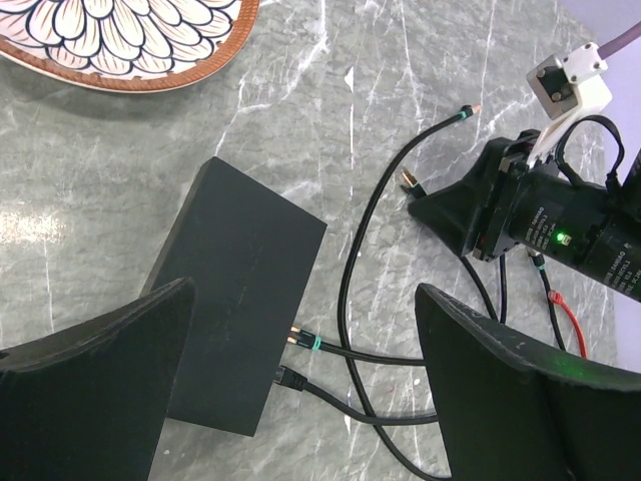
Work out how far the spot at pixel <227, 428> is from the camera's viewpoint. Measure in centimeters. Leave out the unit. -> 24.6
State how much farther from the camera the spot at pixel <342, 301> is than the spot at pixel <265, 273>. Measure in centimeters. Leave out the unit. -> 6.4
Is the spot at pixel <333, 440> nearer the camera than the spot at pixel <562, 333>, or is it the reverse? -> spot at pixel <333, 440>
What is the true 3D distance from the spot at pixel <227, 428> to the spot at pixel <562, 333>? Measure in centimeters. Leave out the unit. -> 51.3
